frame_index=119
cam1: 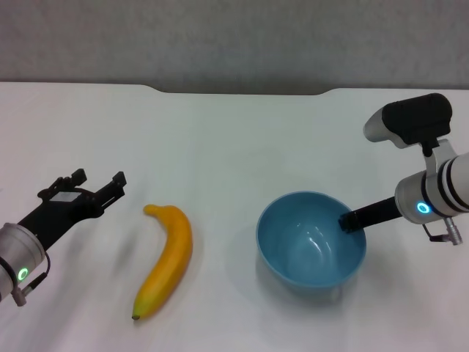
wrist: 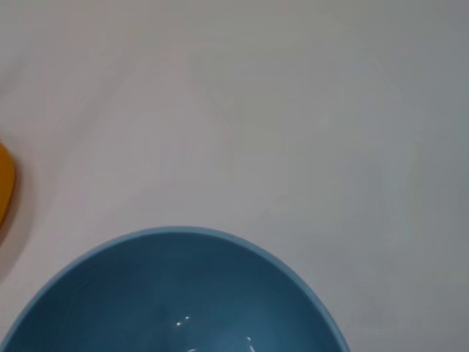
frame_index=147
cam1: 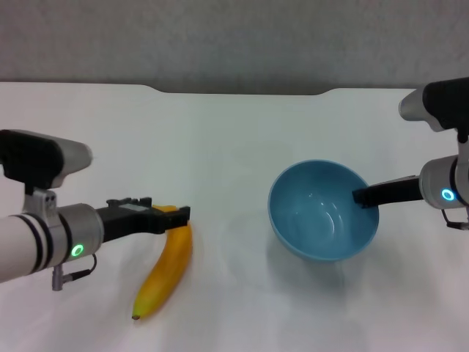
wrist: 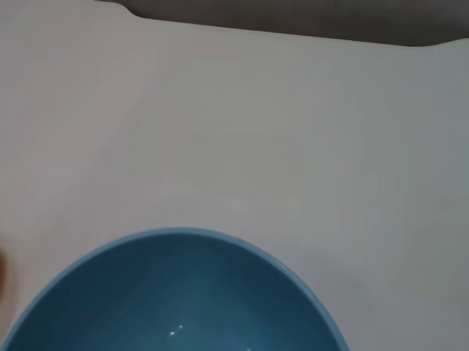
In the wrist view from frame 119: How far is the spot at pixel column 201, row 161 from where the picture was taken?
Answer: around 29.0 cm
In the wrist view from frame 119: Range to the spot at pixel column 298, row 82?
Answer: around 31.3 cm
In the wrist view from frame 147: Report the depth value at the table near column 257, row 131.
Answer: around 38.2 cm
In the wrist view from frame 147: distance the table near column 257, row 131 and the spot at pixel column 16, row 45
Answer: around 31.6 cm
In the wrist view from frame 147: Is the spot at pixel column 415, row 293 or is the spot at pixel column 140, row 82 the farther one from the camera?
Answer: the spot at pixel column 140, row 82
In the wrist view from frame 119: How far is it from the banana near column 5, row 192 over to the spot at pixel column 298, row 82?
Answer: around 20.6 cm
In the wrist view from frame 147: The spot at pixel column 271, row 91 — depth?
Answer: around 41.2 cm
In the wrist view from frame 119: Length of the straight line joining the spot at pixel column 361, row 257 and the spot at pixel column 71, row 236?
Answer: around 17.3 cm
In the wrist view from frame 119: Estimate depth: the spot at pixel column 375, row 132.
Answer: around 28.7 cm
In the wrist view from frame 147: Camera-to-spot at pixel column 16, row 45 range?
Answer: around 50.7 cm
